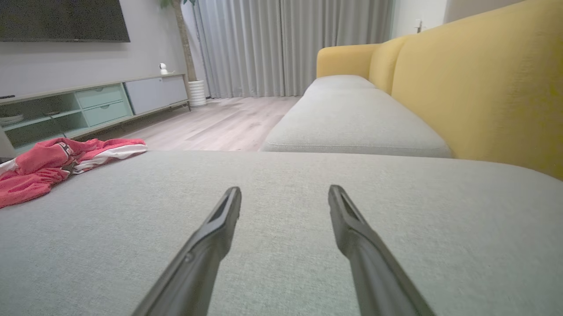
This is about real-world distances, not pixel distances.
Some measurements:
The spot at (x=225, y=49) lies at a distance from the spot at (x=106, y=55) of about 1.89 meters.
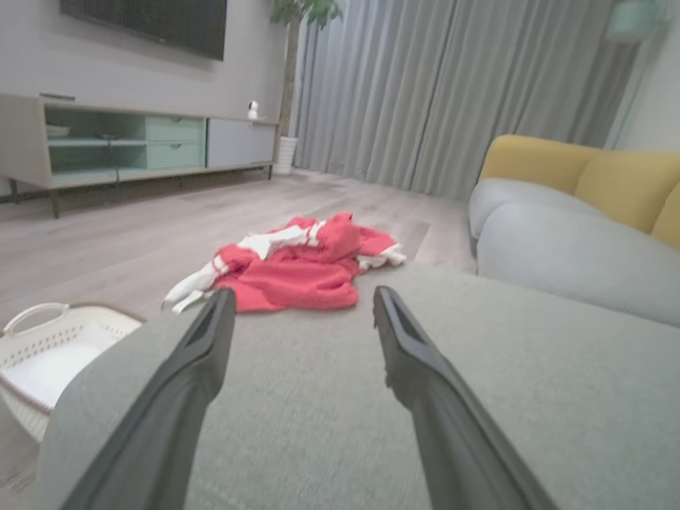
The spot at (x=210, y=59) lies at a distance from the spot at (x=248, y=307) of about 2.78 meters.
